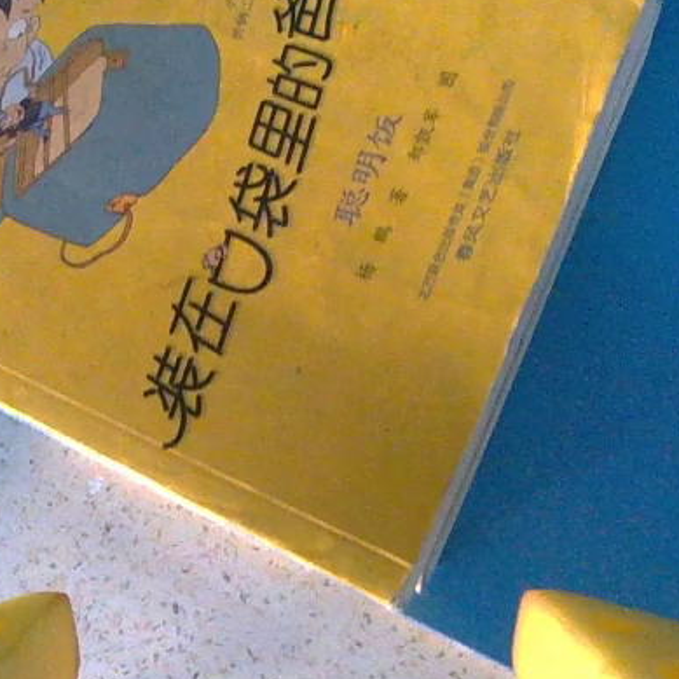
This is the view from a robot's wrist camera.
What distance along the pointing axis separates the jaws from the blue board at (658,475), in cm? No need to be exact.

Roughly 4cm ahead of the tips.

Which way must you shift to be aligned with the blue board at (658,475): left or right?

Right for the blue board at (658,475).

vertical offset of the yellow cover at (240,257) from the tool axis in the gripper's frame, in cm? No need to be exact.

Move the gripper 3cm up.

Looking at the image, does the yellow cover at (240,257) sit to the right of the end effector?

no

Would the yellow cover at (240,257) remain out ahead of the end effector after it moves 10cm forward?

no

